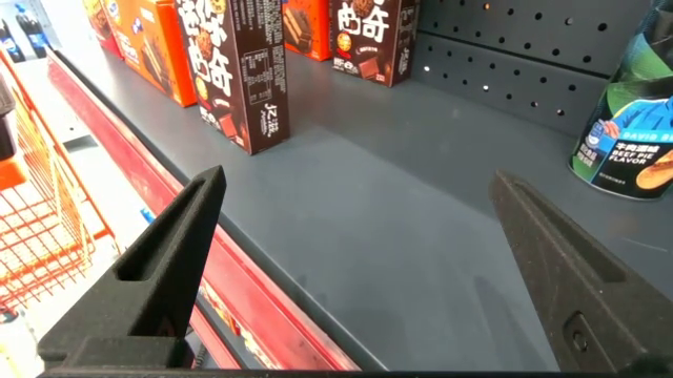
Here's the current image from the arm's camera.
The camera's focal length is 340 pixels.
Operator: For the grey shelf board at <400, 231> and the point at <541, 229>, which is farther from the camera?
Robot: the grey shelf board at <400, 231>
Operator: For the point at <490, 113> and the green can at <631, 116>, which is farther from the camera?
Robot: the point at <490, 113>
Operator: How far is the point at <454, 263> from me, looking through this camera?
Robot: 23.4 cm
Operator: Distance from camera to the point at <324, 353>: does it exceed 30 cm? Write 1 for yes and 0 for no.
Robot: 0
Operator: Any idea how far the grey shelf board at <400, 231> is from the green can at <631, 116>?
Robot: 20.1 cm
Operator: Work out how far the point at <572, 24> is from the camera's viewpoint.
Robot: 32.7 cm
